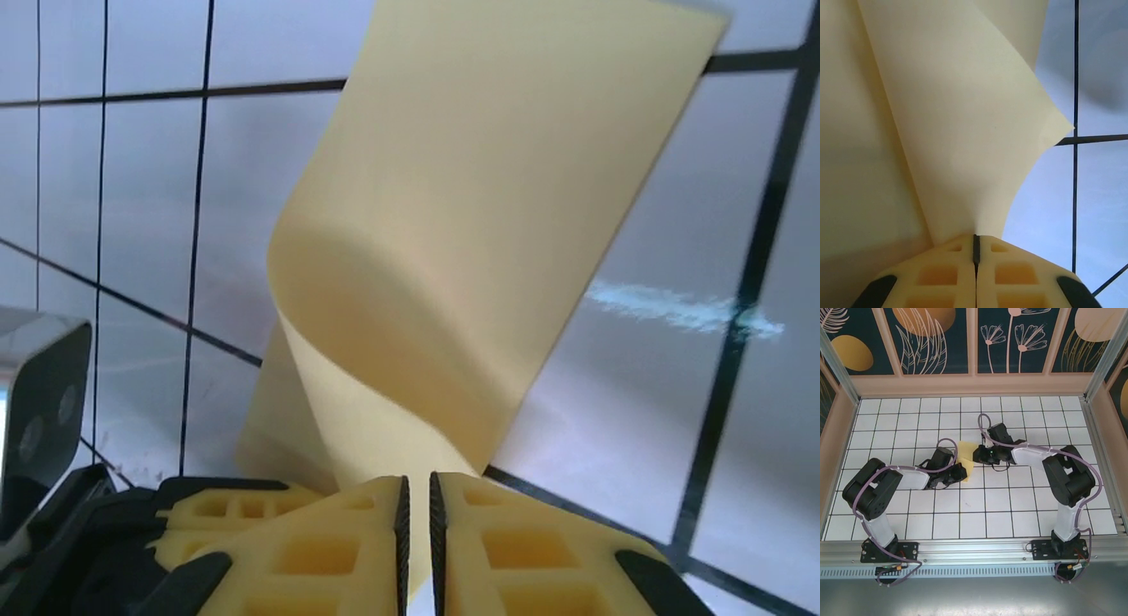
> how far is the hand from the bent sheet @ <488, 231> at the finger tips
No need to be exact.
3 inches
